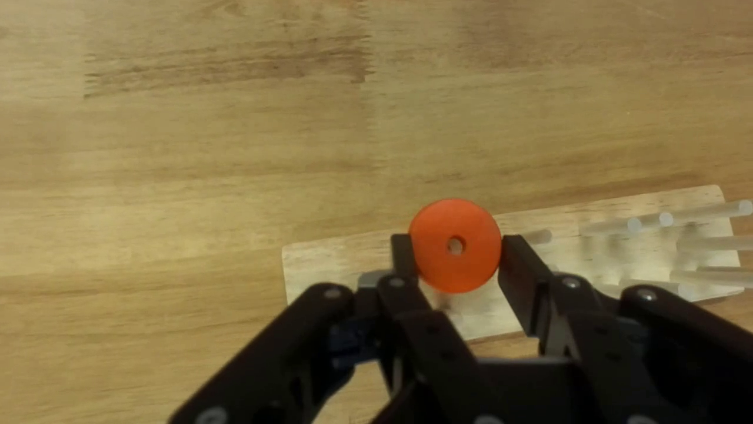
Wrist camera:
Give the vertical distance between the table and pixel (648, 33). 0.000 m
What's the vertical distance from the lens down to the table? 0.203 m
